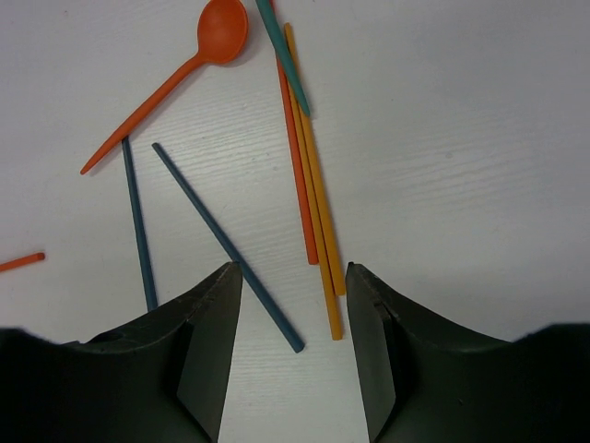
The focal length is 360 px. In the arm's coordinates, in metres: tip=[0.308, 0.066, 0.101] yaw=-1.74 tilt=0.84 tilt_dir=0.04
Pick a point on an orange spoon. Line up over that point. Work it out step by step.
Orange spoon: at (223, 28)
Spot straight below the gripper: (327, 245)
Offset right in the picture ≈ -0.066 m
Offset up in the picture ≈ 0.144 m
Picture right, in the arm's axes = (cos(yaw), sin(yaw)) = (cos(-1.74), sin(-1.74)) = (-0.168, -0.986)
Picture up, in the arm's axes = (-sin(yaw), cos(yaw)) = (0.986, -0.168)
Move = offset right · picture right + offset up · picture up = -0.066 · (-0.168, -0.986) + 0.144 · (0.986, -0.168) = (0.153, 0.041) m
Target = tip + move = (0.308, 0.066) + (0.153, 0.041) = (0.461, 0.107) m
Length of the move = √(0.153² + 0.041²) = 0.158 m
Lined up to begin with (within 0.02 m)? 0.158 ≥ 0.02, so no
